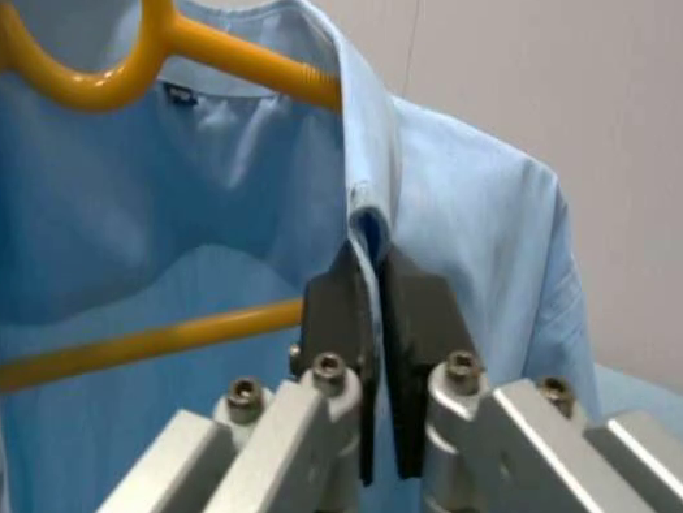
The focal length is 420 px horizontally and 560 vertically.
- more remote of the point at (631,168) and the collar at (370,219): point at (631,168)
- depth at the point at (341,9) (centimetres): 57.4
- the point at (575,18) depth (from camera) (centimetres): 47.4
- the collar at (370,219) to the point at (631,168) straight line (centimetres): 46.6
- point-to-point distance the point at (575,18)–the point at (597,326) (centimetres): 26.2
